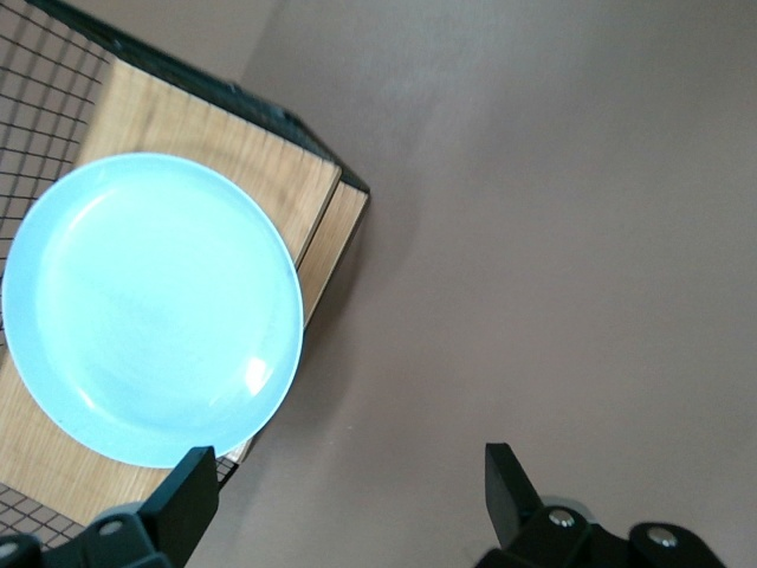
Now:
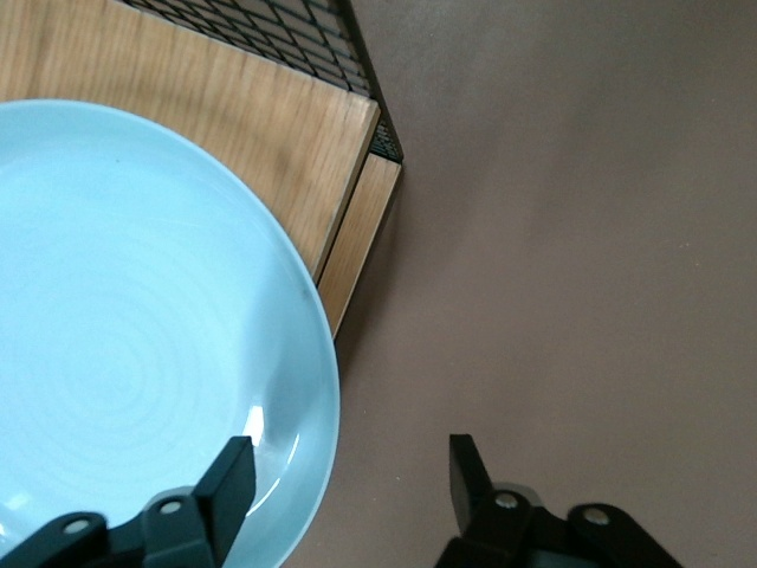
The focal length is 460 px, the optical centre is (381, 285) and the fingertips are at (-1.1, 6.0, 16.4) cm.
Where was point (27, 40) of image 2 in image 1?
[141, 115]
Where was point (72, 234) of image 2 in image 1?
[155, 227]
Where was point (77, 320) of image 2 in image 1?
[152, 277]
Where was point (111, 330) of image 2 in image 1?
[172, 285]
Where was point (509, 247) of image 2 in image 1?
[442, 260]
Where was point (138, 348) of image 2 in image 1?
[188, 297]
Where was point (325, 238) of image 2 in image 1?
[303, 243]
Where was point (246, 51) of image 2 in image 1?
[267, 132]
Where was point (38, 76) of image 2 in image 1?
[144, 135]
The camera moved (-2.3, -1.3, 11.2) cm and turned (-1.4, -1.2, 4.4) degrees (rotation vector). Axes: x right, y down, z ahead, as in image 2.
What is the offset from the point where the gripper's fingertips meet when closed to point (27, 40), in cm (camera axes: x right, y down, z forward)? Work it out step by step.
In image 1: (141, 115)
Lens distortion: small
Without the rotation = (141, 115) rotated by (1.4, 1.2, -4.4) degrees = (138, 123)
Disparity in x = 138 − 27 = 111 px
Pixels from centre = 138 − 381 = -243 px
Depth = (focal length × move right − pixels from centre × move ahead) ÷ disparity = (460 × (-2.3) − (-243) × 11.2) ÷ 111 = (-1058 − (-2721.6)) ÷ 111 = 1663.6 ÷ 111 = 15.0 cm
Right of the camera ≈ -11.7 cm
Down from the camera ≈ -8.1 cm
From the fingertips = (right, down, depth) − fingertips = (-11.7, -8.1, 15.0) − (-1.1, 6.0, 16.4) = (-10.6, -14.1, -1.4) cm
Would the fingertips close on that exact spot? no
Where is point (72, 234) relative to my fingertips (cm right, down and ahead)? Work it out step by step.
In image 1: (155, 227)
Lens distortion: small
Without the rotation = (155, 227) rotated by (1.4, 1.2, -4.4) degrees = (162, 233)
Disparity in x = 162 − 72 = 90 px
Pixels from centre = 162 − 381 = -219 px
Depth = (focal length × move right − pixels from centre × move ahead) ÷ disparity = (460 × (-2.3) − (-219) × 11.2) ÷ 90 = (-1058 − (-2452.8)) ÷ 90 = 1394.8 ÷ 90 = 15.5 cm
Right of the camera ≈ -10.6 cm
Down from the camera ≈ -1.7 cm
From the fingertips = (right, down, depth) − fingertips = (-10.6, -1.7, 15.5) − (-1.1, 6.0, 16.4) = (-9.5, -7.7, -0.9) cm
Would the fingertips close on that exact spot? no
